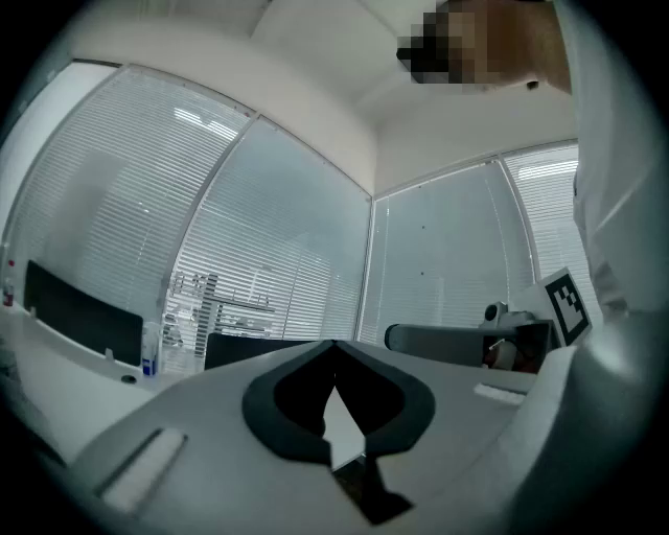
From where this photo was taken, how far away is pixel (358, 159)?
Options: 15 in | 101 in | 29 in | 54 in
54 in
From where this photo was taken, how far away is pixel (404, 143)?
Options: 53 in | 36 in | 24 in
53 in
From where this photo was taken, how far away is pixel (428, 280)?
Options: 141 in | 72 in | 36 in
36 in
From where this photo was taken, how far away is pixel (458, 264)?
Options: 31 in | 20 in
31 in
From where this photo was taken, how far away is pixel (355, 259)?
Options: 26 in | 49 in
49 in
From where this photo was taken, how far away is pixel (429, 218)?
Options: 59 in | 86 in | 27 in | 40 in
40 in
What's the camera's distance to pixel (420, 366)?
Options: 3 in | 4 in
3 in
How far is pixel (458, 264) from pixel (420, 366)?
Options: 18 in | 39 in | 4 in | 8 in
39 in
